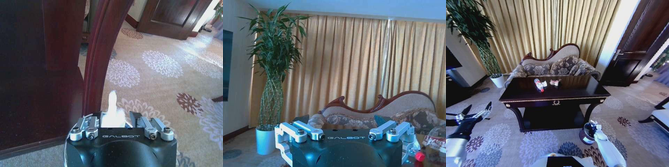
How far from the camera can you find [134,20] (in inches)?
71.49

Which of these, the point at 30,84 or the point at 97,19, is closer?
the point at 97,19

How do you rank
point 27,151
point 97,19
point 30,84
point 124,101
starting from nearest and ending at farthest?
point 97,19 < point 27,151 < point 30,84 < point 124,101

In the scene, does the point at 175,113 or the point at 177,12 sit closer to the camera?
the point at 175,113

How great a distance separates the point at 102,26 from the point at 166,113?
73.3 centimetres

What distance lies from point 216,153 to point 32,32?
3.726 ft

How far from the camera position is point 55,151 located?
56.1 cm

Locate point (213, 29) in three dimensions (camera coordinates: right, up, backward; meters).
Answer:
(2.324, 1.226, -3.037)

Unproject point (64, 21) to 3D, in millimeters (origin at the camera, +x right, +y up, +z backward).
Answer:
(-214, 296, -637)

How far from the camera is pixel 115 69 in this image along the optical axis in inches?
41.57

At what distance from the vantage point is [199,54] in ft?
5.850

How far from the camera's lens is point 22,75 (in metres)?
0.698

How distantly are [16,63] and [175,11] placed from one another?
1.850 meters

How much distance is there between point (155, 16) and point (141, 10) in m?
0.194

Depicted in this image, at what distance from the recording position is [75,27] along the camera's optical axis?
679 mm

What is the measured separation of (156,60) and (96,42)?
108.9 cm

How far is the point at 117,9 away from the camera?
0.309 meters

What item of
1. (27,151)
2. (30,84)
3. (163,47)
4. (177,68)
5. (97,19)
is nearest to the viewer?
(97,19)

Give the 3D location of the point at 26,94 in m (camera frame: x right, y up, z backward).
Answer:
(-0.392, -0.046, -0.636)

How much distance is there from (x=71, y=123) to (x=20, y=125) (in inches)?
7.71

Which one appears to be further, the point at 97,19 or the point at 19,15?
the point at 19,15

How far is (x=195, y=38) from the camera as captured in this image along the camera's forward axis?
224.3 cm

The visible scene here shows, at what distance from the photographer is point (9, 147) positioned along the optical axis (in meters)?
0.478
